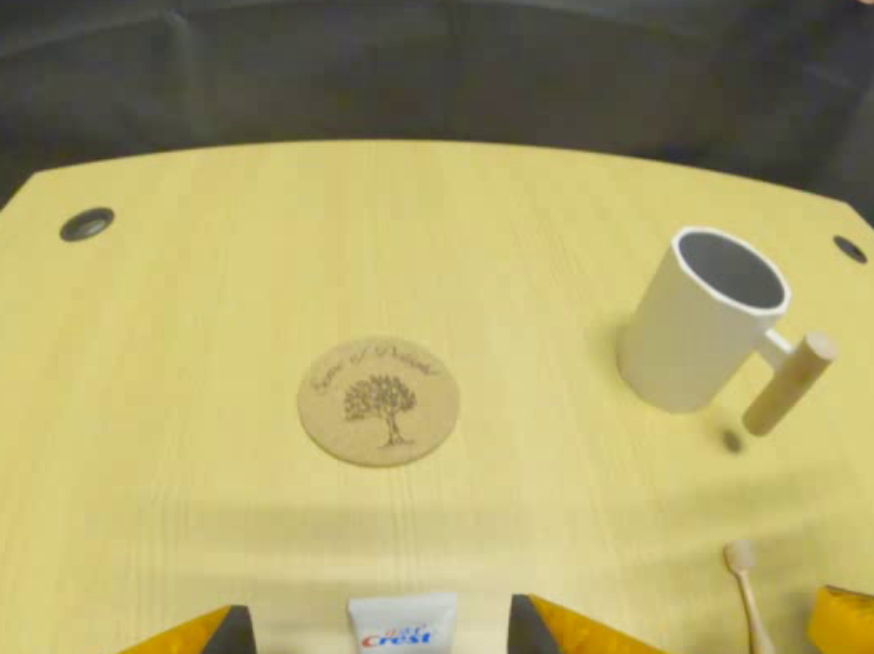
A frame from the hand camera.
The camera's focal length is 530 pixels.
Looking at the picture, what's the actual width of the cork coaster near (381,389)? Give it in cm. 9.4 centimeters
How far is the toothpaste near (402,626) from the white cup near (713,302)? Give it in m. 0.243 meters
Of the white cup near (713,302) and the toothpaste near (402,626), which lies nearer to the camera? the toothpaste
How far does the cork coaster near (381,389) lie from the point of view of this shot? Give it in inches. 12.4 inches
